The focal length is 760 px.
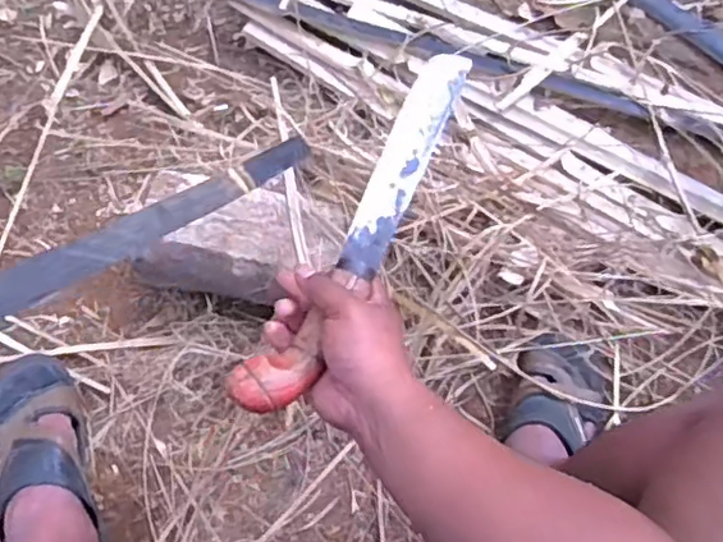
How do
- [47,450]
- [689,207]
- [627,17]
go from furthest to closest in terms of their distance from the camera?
1. [627,17]
2. [689,207]
3. [47,450]

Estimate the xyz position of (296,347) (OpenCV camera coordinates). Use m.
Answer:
(-0.048, 0.056, 0.557)

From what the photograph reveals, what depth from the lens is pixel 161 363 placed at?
883mm

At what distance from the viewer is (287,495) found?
0.866 metres

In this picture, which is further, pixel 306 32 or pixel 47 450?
pixel 306 32

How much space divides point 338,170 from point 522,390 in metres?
0.335

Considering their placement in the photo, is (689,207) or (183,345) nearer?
(183,345)

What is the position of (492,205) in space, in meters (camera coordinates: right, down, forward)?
(0.158, -0.080, 0.922)

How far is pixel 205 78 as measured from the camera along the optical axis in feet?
3.318

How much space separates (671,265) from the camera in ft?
3.127

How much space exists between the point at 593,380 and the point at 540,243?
17.4 centimetres

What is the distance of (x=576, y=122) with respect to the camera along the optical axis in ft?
3.297

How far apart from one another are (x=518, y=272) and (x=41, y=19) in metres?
0.723

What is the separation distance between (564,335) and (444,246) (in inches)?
7.53

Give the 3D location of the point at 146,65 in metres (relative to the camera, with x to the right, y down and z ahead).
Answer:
(-0.285, -0.272, 1.007)

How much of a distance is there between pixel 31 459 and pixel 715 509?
631 millimetres

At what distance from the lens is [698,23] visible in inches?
43.83

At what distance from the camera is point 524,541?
422mm

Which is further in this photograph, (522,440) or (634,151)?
(634,151)

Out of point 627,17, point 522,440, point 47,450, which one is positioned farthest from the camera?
point 627,17

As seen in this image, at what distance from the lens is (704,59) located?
1.108 metres

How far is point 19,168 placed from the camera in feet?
3.091

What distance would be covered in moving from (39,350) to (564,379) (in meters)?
0.613
